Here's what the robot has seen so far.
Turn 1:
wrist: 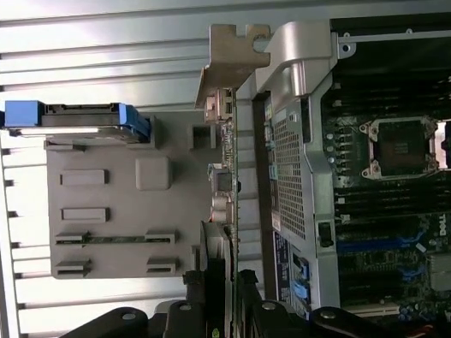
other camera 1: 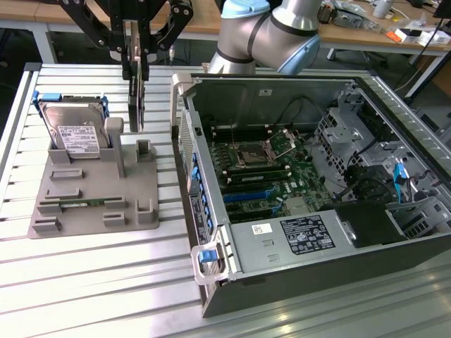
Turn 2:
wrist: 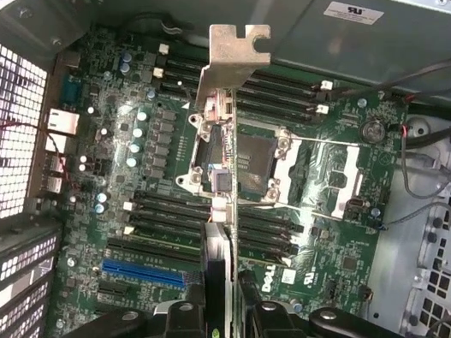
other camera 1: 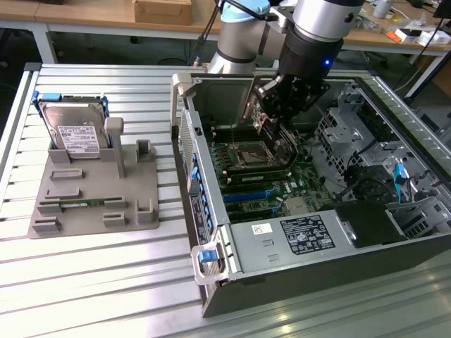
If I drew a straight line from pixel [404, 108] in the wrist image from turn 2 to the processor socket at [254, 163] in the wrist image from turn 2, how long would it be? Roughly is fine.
148 mm
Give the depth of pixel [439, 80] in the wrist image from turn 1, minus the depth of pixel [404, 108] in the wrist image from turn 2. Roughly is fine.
109 mm
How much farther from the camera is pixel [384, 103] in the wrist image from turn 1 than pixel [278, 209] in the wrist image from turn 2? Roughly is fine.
118 mm
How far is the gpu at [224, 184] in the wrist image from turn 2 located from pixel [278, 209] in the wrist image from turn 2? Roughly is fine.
161 mm
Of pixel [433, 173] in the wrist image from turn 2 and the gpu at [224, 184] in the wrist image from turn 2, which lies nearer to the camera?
the gpu at [224, 184] in the wrist image from turn 2
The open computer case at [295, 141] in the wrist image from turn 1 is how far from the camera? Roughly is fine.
300 mm
